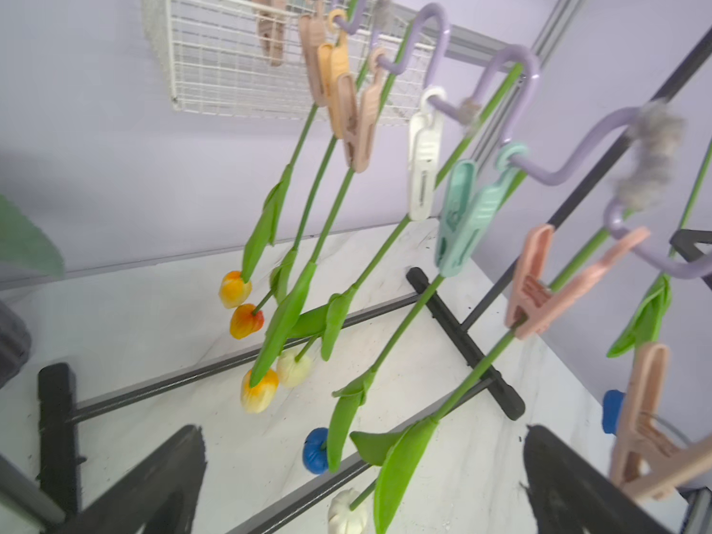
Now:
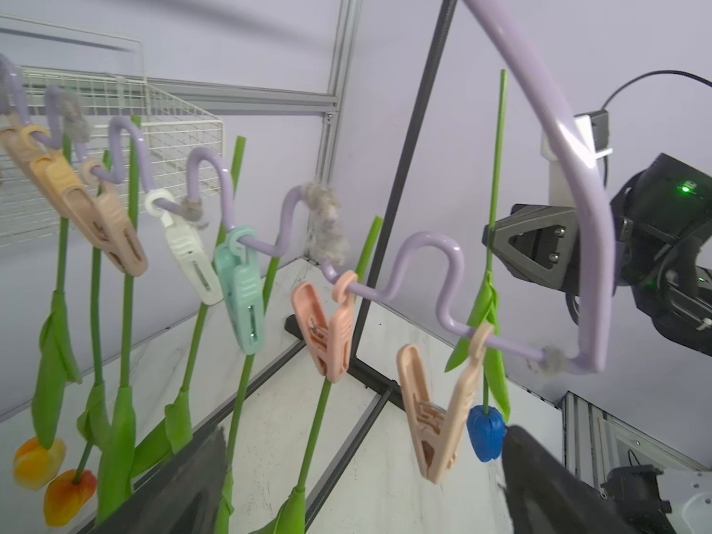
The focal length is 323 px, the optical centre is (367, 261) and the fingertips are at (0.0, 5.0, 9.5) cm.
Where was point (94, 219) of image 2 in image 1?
[349, 108]
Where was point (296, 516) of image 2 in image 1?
[421, 440]
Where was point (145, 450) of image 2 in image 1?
[305, 321]
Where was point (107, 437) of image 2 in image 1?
[285, 295]
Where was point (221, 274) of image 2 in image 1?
[451, 190]
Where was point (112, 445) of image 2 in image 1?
[288, 303]
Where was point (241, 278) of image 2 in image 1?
[486, 198]
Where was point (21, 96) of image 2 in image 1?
out of view
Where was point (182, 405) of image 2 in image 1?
[347, 299]
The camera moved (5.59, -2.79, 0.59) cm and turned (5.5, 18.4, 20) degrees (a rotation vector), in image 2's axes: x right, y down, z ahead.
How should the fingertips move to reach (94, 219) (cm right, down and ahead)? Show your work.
In image 1: (349, 108)
Lens distortion: small
With the camera's turn undone = (349, 108) rotated by (-5.5, -18.4, -20) degrees = (193, 166)
Parallax in x = 193 - 94 = 99 px
Pixels from centre = 193 - 367 = -174 px
Depth = (focal length * move right - pixels from centre * move ahead) / parallax = (323 * 5.59 - (-174) * 0.59) / 99 = (1805.57 - (-102.66)) / 99 = 1908.23 / 99 = 19.3 cm
Right of the camera = (x - centre x) * depth / focal length = (94 - 367) * 19.3 / 323 = -16.3 cm
Down from the camera = (y - centre y) * depth / focal length = (219 - 261) * 19.3 / 323 = -2.5 cm
Offset = (right, down, depth) - fingertips = (-16.3, -2.5, 19.3) - (0.0, 5.0, 9.5) = (-16.3, -7.5, 9.8) cm
Between the fingers? no
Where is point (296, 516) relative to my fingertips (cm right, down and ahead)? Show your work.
In image 1: (421, 440)
Lens distortion: small
With the camera's turn undone = (421, 440) rotated by (-5.5, -18.4, -20) degrees = (384, 463)
Parallax in x = 384 - 296 = 88 px
Pixels from centre = 384 - 367 = 17 px
Depth = (focal length * move right - pixels from centre * move ahead) / parallax = (323 * 5.59 - 17 * 0.59) / 88 = (1805.57 - 10.03) / 88 = 1795.54 / 88 = 20.4 cm
Right of the camera ~ -4.5 cm
Down from the camera ~ 15.1 cm
Offset = (right, down, depth) - fingertips = (-4.5, 15.1, 20.4) - (0.0, 5.0, 9.5) = (-4.5, 10.1, 10.9) cm
Between the fingers? no
